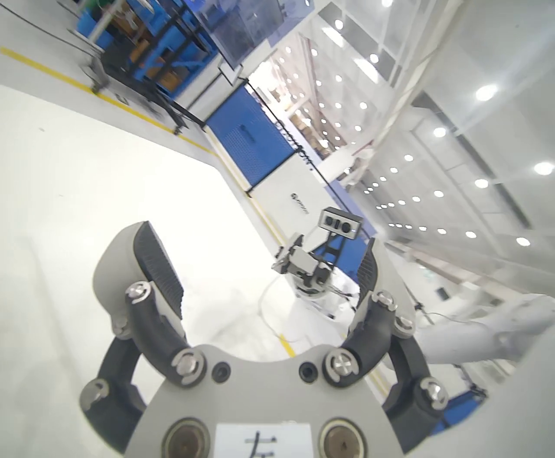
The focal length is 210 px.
Q1. Which is the more faraway one, point (258, 171) or point (447, 285)?
A1. point (447, 285)

Q2. how far away is point (105, 194) from the camera in this shot
Give it in metres.
A2. 0.32

Q3. Tell me the distance from the viewpoint to point (197, 54). Give it in metres.
A3. 2.67

Q4. point (69, 335) further from lens than point (241, 314)
Yes or no?
A4. no

Q5. How far does point (415, 63) lie from the point of view of this shot (metres)?
A5. 3.48

Q6. Taking depth into account, what's the distance between point (447, 285) and point (258, 171) (metres)?
A6. 5.97

